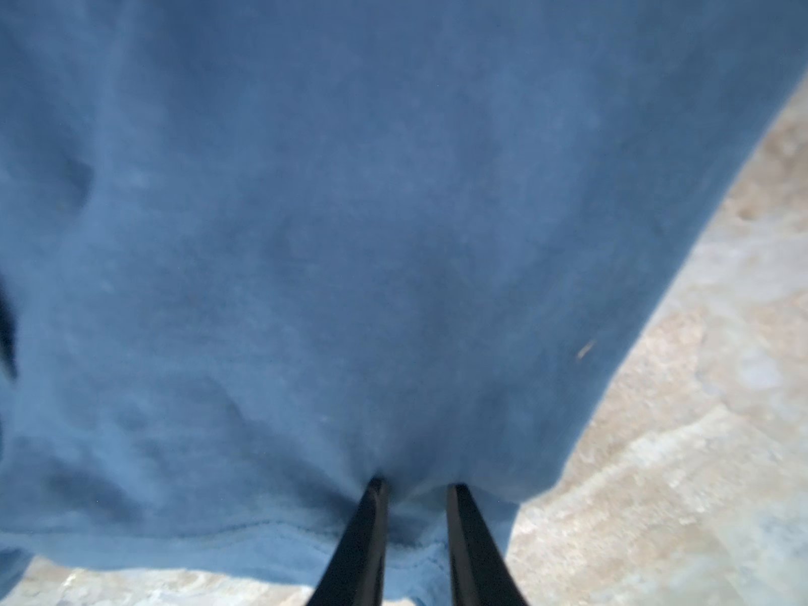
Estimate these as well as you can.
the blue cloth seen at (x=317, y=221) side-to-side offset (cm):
2.0 to the left
